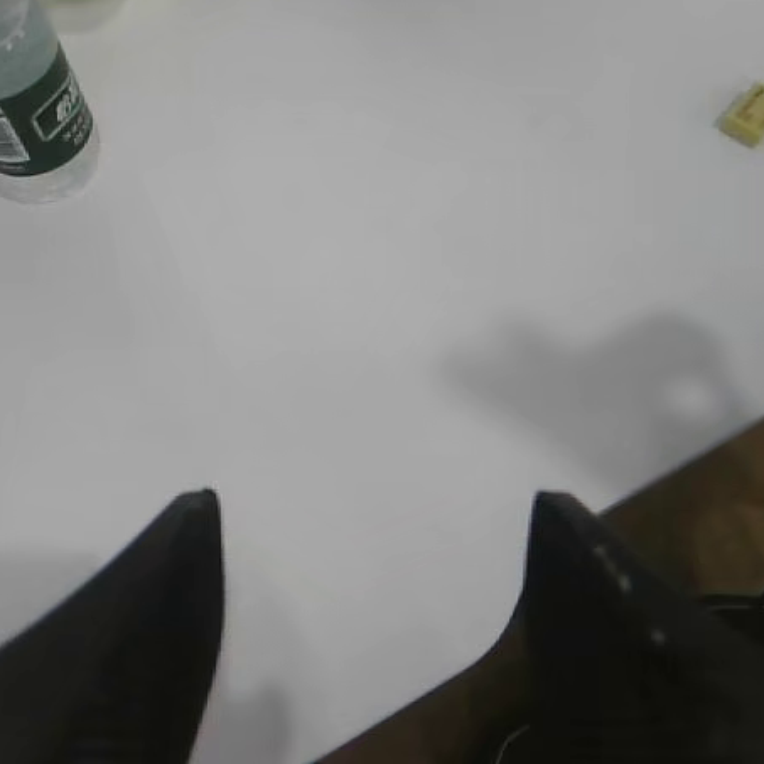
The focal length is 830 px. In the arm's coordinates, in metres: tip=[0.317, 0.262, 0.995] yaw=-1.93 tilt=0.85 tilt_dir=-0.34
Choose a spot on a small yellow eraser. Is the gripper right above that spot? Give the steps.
Small yellow eraser: pixel (761, 107)
Where the gripper would land: (377, 692)
Error right in the picture ~ 0.202 m
Error up in the picture ~ 0.283 m
Picture right, in the arm's axes = (cos(yaw), sin(yaw)) = (cos(-1.93), sin(-1.93)) = (-0.352, -0.936)
Picture up, in the arm's axes = (-sin(yaw), cos(yaw)) = (0.936, -0.352)
Move = error right * picture right + error up * picture up = 0.202 * (-0.352, -0.936) + 0.283 * (0.936, -0.352) = (0.194, -0.289) m
New position = tip + move = (0.317, 0.262) + (0.194, -0.289) = (0.511, -0.027) m
Distance to move = sqrt(0.194**2 + (-0.289)**2) = 0.348 m
Lined up (within 0.02 m)? 0.348 >= 0.02, so no
